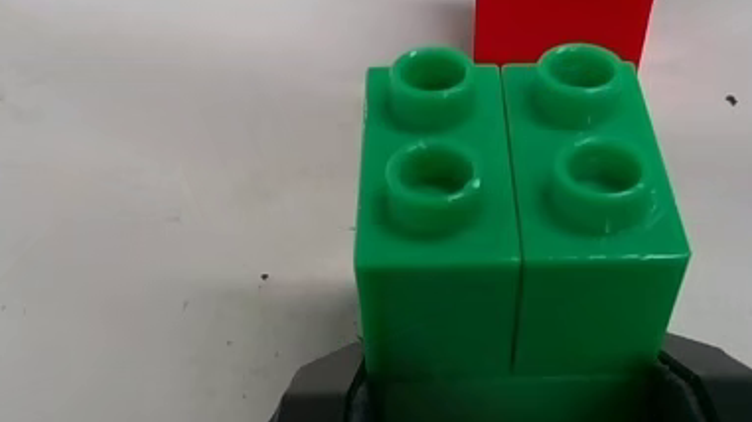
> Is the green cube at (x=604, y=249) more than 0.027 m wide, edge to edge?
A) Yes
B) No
B
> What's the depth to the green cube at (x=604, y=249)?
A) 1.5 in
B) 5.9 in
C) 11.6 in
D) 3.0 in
D
